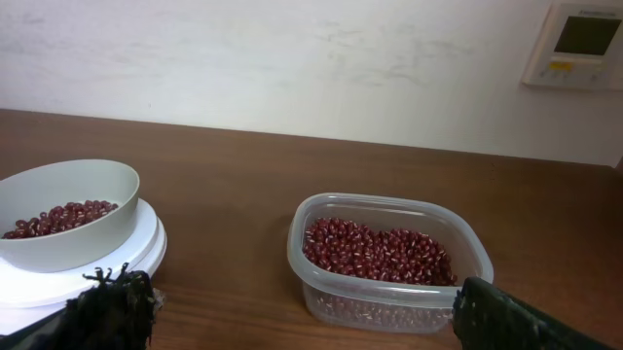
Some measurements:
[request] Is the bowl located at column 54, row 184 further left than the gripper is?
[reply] Yes
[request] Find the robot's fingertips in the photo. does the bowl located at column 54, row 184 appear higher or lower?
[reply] Higher
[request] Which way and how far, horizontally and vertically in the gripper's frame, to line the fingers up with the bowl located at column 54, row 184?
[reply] Left by 24.6 centimetres and down by 6.3 centimetres
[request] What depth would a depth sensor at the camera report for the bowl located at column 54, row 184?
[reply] Roughly 30.2 centimetres
